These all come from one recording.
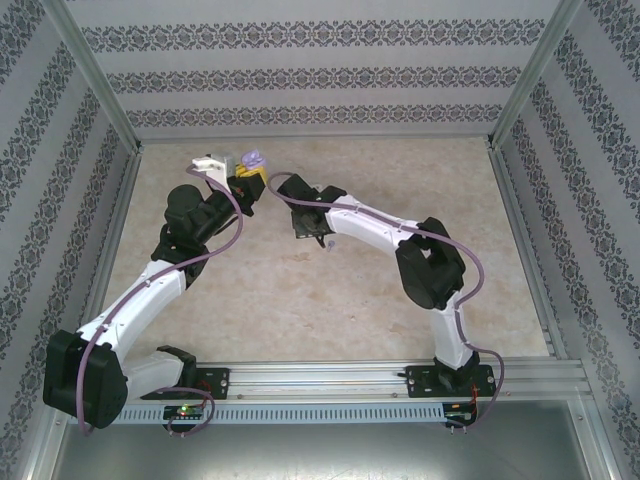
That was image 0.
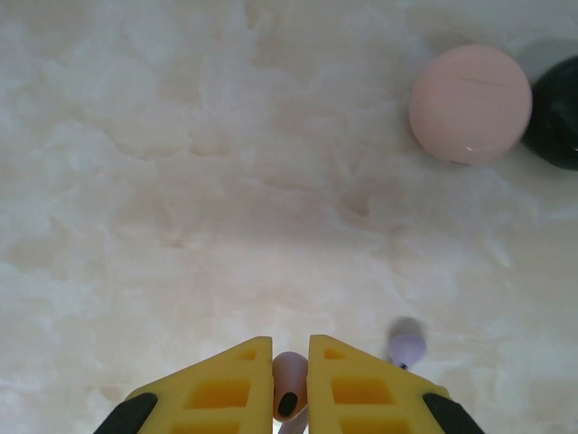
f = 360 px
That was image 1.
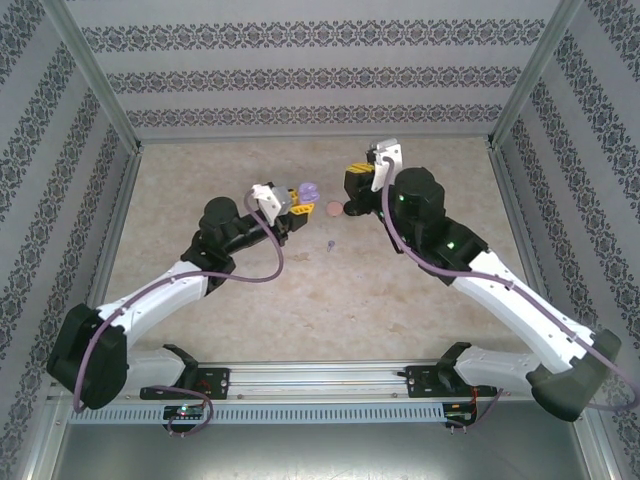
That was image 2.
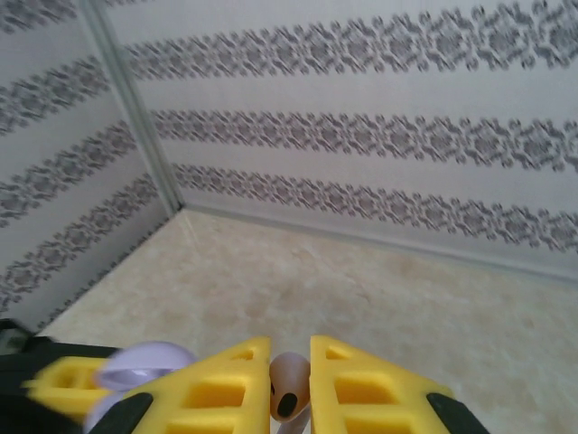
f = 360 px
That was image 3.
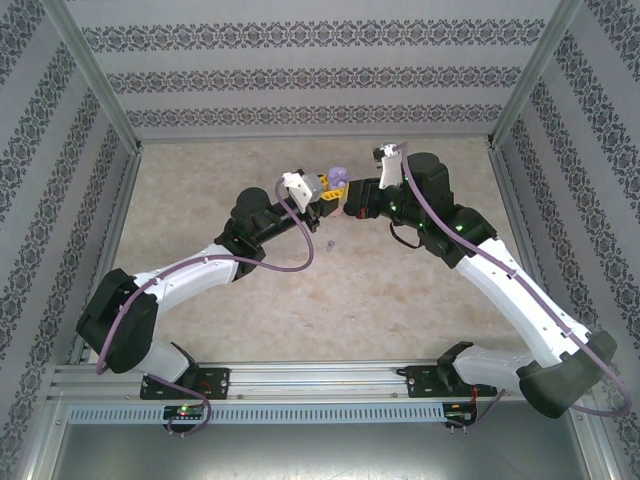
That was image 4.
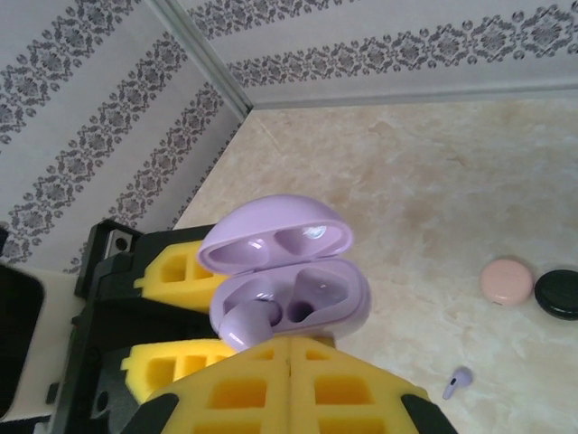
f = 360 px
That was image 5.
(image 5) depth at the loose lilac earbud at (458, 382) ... 35.0 cm
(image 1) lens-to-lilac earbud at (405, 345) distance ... 15.4 cm
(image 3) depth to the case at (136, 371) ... 15.3 cm
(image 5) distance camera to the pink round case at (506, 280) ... 36.4 cm
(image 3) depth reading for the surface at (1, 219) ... 61.2 cm
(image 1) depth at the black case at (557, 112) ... 14.4 cm
